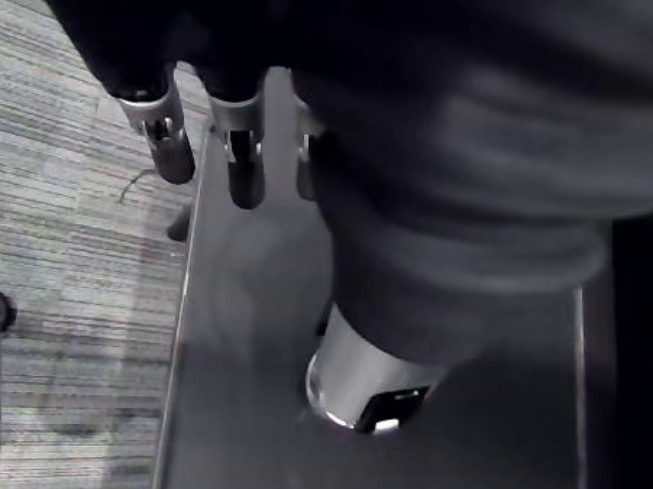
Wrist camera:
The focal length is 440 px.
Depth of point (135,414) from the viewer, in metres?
roughly 0.539 m
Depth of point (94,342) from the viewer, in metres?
roughly 0.524 m
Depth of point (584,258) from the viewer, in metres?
roughly 0.067 m
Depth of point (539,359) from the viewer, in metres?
roughly 0.110 m
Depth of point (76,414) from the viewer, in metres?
roughly 0.503 m
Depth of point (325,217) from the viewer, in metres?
roughly 0.078 m
